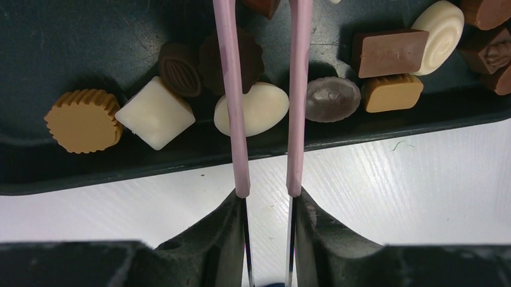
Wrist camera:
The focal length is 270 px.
Determine if the white oval chocolate at x=265, y=101 sits right or left of the tray at x=79, y=44 in the picture.
A: left
B: right
B: right

On screen, is the white oval chocolate at x=265, y=101 positioned down or up compared with the tray at x=79, y=44?
A: up
B: down
B: down

fingertips past the tray at x=79, y=44 after moving the gripper 5.2 centimetres forward?
A: Yes
B: No
A: Yes

